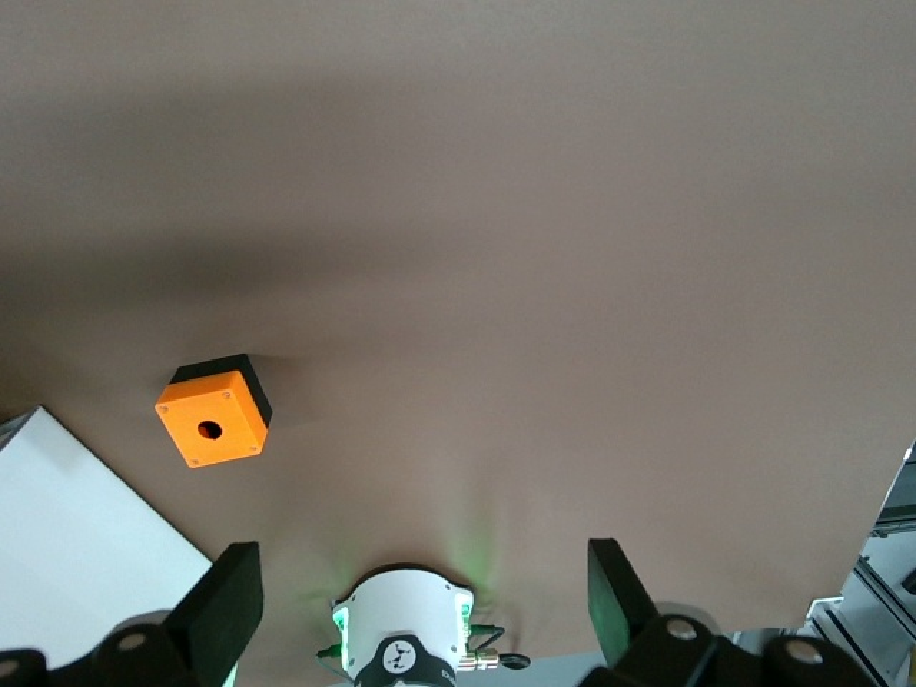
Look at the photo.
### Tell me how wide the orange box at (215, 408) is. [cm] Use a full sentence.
Measured across, the orange box at (215, 408) comes to 9.2 centimetres.

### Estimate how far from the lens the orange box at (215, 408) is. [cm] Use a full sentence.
From where the picture was taken, the orange box at (215, 408) is about 49.6 centimetres away.

